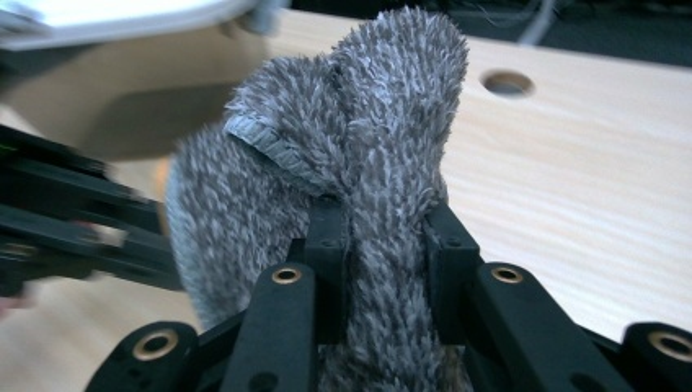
(1) Hey, which is nearer the camera, the spot at pixel (x=683, y=134) or the grey shaggy cloth located at (x=368, y=129)?
Solution: grey shaggy cloth located at (x=368, y=129)
(2) distance from camera to the spot at pixel (x=389, y=314)? I need it in metres. Number only.
Solution: 0.076
(3) Tell me if the spot at pixel (x=299, y=22) is farther away than the spot at pixel (x=239, y=247). (yes/no)
Solution: yes
